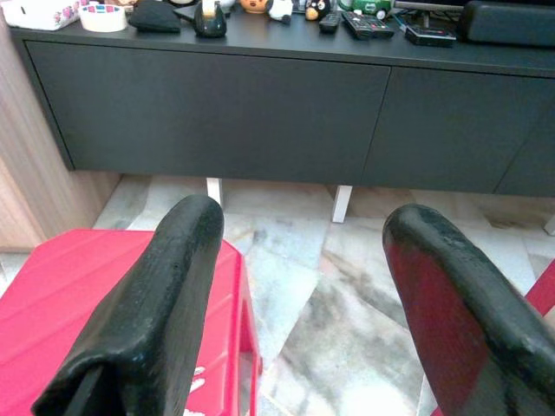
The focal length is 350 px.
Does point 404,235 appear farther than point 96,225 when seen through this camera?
No

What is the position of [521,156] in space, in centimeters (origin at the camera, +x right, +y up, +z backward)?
(61.1, 12.7, -88.9)

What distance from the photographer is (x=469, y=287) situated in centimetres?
6.5

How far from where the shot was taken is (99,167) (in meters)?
0.918

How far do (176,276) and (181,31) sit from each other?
838 millimetres

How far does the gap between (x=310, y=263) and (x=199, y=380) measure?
2.332 feet

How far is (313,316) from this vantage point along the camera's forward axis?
899mm

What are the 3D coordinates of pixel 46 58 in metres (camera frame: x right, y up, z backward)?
(-0.492, 0.311, -0.737)

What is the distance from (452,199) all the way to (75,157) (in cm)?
121.1

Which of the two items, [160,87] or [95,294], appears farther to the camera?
[160,87]

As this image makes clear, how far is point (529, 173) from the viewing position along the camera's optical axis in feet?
3.029

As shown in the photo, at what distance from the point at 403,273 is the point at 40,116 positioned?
0.955 m

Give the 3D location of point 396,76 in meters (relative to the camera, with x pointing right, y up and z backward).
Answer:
(0.253, 0.283, -0.765)

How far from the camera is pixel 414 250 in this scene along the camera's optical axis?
84 millimetres

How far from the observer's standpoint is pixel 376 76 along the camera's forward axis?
2.516 feet

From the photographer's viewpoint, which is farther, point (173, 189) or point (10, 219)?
point (173, 189)

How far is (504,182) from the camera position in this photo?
94.0 centimetres

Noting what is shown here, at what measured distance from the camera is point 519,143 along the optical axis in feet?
2.840

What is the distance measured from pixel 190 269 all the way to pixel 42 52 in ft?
2.879

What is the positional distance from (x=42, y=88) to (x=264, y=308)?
72.7 cm

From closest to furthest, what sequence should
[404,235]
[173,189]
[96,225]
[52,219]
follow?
[404,235]
[52,219]
[96,225]
[173,189]

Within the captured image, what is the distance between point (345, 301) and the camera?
36.86 inches

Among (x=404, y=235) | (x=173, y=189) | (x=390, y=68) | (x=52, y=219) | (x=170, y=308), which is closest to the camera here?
(x=170, y=308)
